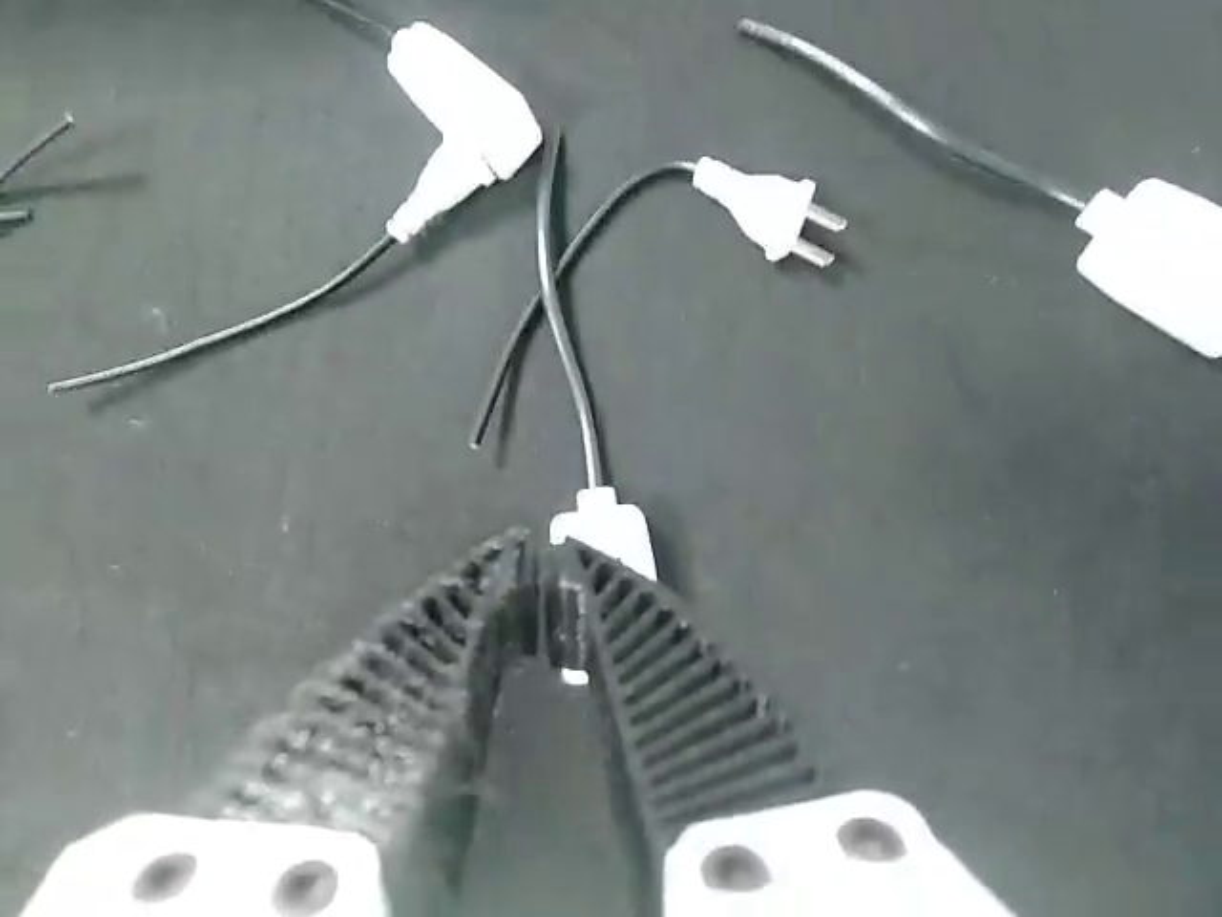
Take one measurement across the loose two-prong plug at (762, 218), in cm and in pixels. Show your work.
Physical size: about 2.2 cm
Endpoints: (757, 245), (773, 174)
Size in the image = sqrt((773 - 757)^2 + (245 - 174)^2) = 73 px
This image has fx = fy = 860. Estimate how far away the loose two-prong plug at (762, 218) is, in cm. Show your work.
Depth = focal length * physical size / size in the image = 860 * 2.2 / 73 = 25.9 cm
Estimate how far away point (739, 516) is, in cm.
27.0
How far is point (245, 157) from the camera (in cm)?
32.1
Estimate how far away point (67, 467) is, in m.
0.309
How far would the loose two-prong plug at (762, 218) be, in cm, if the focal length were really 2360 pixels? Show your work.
Depth = focal length * physical size / size in the image = 2360 * 2.2 / 73 = 71.1 cm
